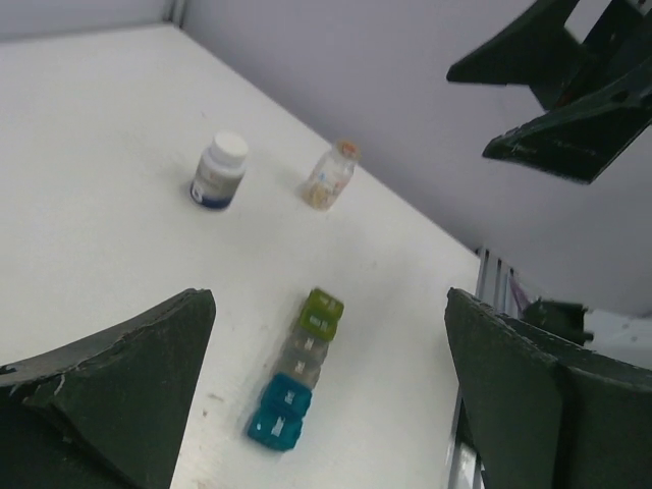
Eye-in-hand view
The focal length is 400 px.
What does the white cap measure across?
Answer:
about 36 mm
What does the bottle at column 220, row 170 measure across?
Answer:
about 46 mm
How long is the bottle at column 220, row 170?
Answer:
about 90 mm
